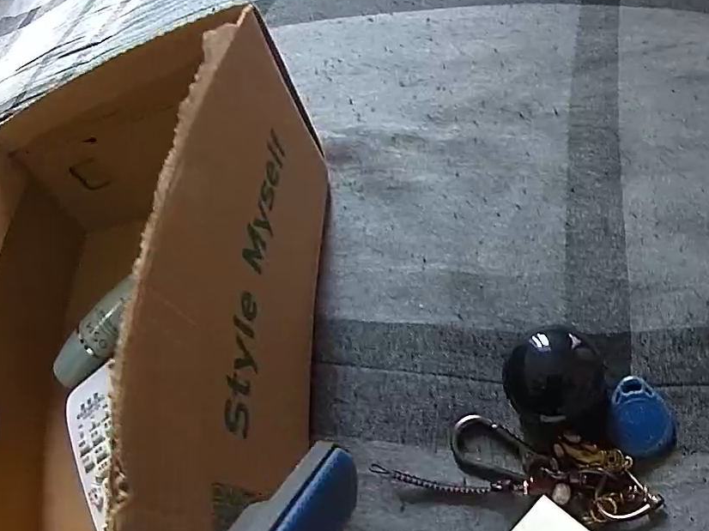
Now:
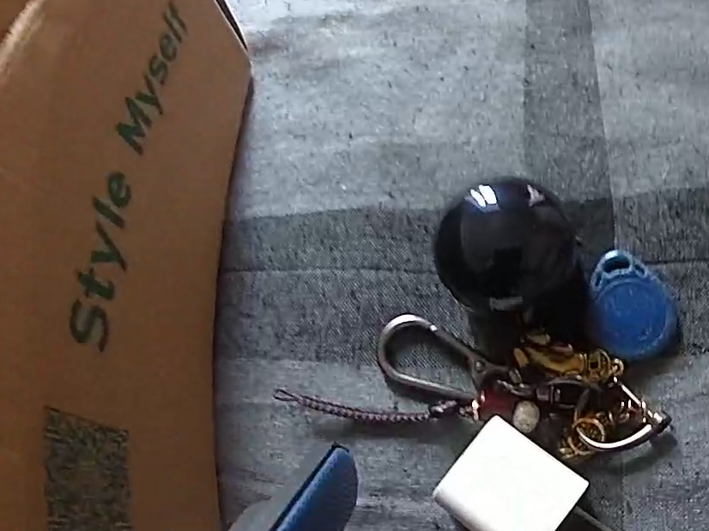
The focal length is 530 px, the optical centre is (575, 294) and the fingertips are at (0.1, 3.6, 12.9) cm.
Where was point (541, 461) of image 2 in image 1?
[572, 524]
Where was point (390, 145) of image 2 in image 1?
[458, 273]
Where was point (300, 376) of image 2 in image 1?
[388, 453]
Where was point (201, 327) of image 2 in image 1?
[303, 407]
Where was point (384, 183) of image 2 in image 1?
[454, 306]
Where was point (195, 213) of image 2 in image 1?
[297, 315]
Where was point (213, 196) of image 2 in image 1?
[307, 299]
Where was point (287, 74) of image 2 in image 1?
[362, 187]
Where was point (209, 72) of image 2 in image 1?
[302, 190]
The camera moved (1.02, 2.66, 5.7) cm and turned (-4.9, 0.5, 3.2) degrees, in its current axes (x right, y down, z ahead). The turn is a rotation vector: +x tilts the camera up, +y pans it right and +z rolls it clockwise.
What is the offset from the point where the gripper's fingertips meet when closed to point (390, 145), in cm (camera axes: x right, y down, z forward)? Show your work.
In image 1: (458, 273)
Lens distortion: too large to triangulate
Estimated depth ≈ 17.6 cm
Right of the camera ≈ -6.6 cm
Down from the camera ≈ -5.3 cm
From the fingertips = (right, down, depth) − fingertips = (-6.6, -5.3, 17.6) − (0.1, 3.6, 12.9) = (-6.7, -8.9, 4.7) cm
Between the fingers? no
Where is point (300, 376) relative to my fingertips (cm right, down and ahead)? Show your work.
In image 1: (388, 453)
Lens distortion: too large to triangulate
Estimated depth ≈ 14.6 cm
Right of the camera ≈ -8.5 cm
Down from the camera ≈ 2.5 cm
From the fingertips = (right, down, depth) − fingertips = (-8.5, 2.5, 14.6) − (0.1, 3.6, 12.9) = (-8.6, -1.1, 1.7) cm
Between the fingers? no
